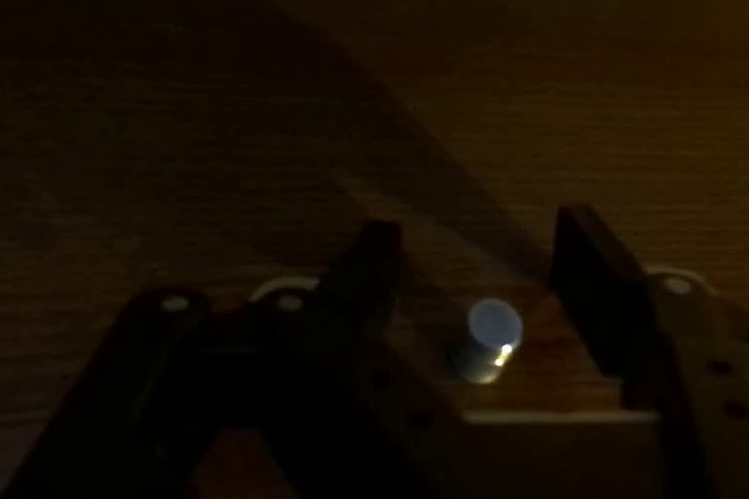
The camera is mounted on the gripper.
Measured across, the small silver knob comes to 1.1 centimetres.
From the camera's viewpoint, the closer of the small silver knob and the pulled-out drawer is the small silver knob.
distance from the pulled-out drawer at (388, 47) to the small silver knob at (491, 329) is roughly 10.5 centimetres
